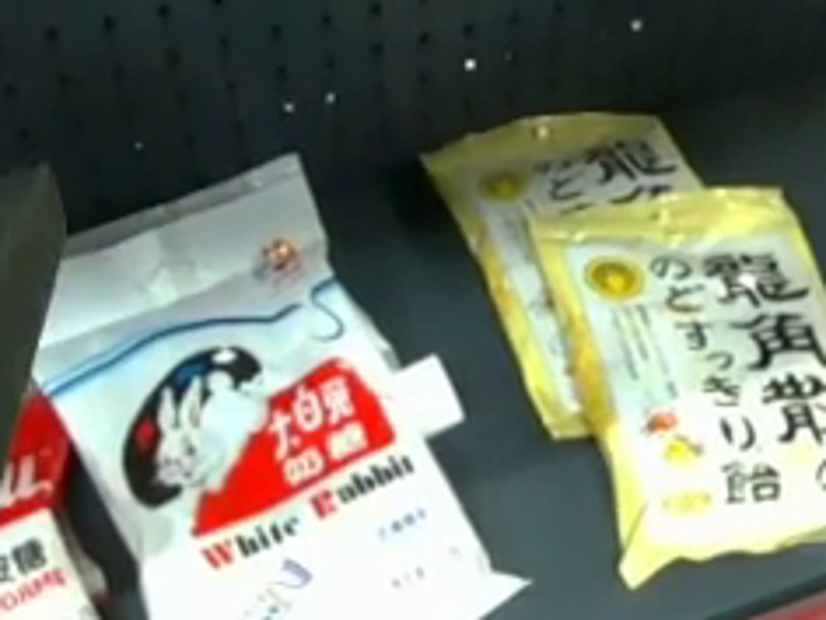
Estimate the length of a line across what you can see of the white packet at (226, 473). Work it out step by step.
Actual size ≈ 12.1 cm
Opposite edges: (120, 530), (395, 384)
Size in pixels = √((395 − 120)² + (530 − 384)²) = 311 px
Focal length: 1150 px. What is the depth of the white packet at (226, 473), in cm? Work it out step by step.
Depth = focal length × actual size / size in pixels = 1150 × 12.1 / 311 = 44.7 cm
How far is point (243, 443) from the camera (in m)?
0.449
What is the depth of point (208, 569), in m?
0.421
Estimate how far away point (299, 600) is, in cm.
42.3
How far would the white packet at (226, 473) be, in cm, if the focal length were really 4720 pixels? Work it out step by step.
Depth = focal length × actual size / size in pixels = 4720 × 12.1 / 311 = 183.6 cm
